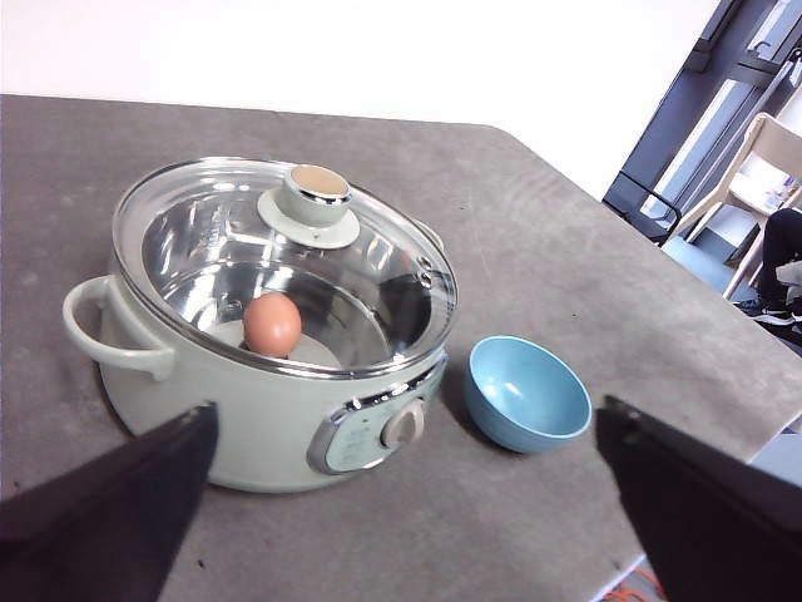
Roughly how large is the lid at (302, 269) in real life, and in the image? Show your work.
Physical span ≈ 24.0 cm
Edges: (115, 251), (455, 285)
Span in pixels = √((455 − 115)² + (285 − 251)²) = 342 px
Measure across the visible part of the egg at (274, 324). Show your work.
Physical span ≈ 4.2 cm
Edges: (243, 324), (301, 324)
Span in pixels = 301 − 243 = 58 px
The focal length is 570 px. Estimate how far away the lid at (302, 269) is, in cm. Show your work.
Distance from the camera = focal length × physical span ÷ span in pixels = 570 × 24.0 ÷ 342 = 40.0 cm
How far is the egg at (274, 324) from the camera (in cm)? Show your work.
Distance from the camera = focal length × physical span ÷ span in pixels = 570 × 4.2 ÷ 58 = 41.3 cm
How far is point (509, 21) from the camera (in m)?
1.063
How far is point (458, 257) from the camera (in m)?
0.744
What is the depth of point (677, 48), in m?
1.436
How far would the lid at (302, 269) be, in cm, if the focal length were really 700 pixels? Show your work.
Distance from the camera = focal length × physical span ÷ span in pixels = 700 × 24.0 ÷ 342 = 49.1 cm
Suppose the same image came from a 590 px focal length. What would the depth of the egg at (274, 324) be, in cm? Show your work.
Distance from the camera = focal length × physical span ÷ span in pixels = 590 × 4.2 ÷ 58 = 42.7 cm
